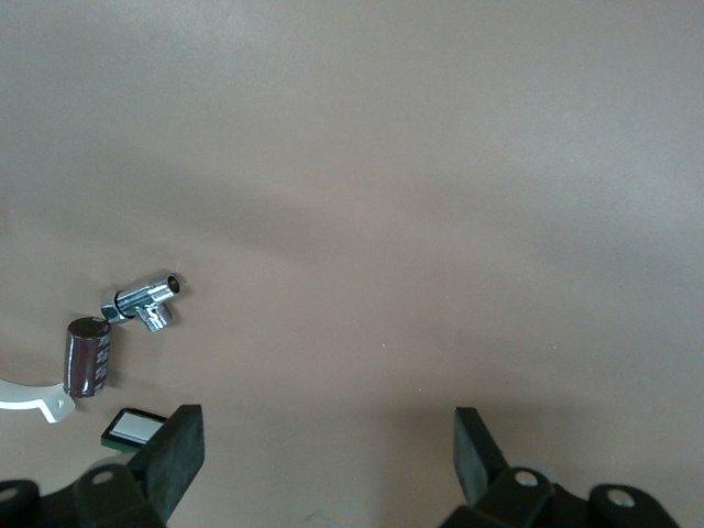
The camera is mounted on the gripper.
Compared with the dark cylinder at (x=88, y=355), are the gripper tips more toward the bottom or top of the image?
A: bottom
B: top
A
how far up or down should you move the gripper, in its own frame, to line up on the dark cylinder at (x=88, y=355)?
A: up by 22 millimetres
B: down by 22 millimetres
B
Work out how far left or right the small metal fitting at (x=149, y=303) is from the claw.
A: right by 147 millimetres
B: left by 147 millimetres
B
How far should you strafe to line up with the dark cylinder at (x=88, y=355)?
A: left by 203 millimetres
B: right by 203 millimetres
A
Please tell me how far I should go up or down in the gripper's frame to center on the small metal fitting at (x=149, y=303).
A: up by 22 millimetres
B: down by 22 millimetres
A
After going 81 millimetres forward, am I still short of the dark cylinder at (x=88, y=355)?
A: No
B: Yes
B
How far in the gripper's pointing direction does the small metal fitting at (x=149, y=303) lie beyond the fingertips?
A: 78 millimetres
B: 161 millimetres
B
